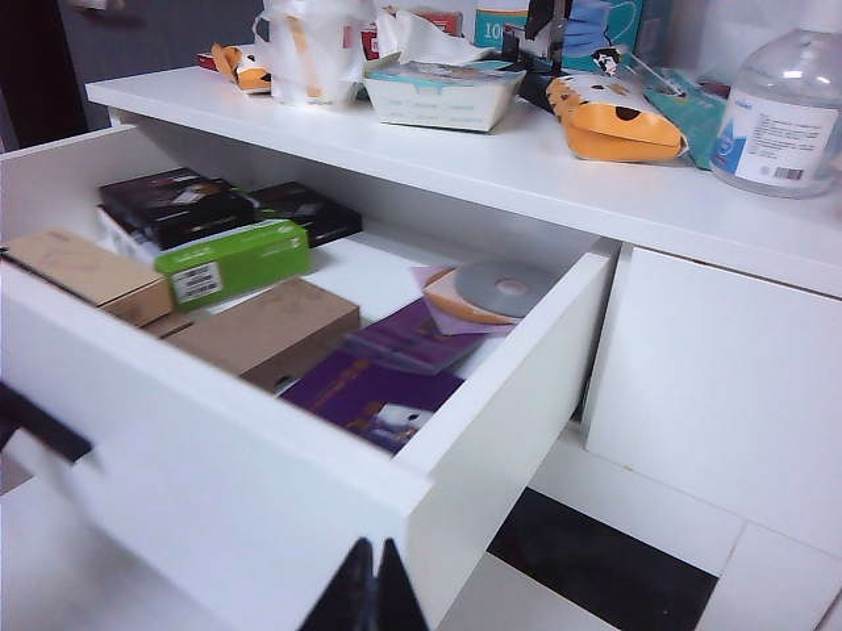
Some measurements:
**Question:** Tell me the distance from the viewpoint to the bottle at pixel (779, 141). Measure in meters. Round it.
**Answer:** It's 0.41 meters away.

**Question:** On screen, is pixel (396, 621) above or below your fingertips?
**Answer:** Pixel (396, 621) appears below the fingertips in the image.

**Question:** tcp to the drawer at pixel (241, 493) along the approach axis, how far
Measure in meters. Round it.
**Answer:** About 0.13 meters along the axis.

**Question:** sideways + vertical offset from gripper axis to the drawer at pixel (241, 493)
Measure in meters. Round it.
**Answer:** Move 0.08 meters to the left and 0.14 meters down.

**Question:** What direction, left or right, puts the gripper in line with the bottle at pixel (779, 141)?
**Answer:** right

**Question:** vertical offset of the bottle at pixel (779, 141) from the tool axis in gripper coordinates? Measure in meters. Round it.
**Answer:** The TCP, moving up or down in the gripper's frame to center on the bottle at pixel (779, 141), needs to go 0.03 meters down.

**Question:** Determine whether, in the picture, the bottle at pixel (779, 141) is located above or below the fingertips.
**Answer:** In the picture, the bottle at pixel (779, 141) is above the fingertips.

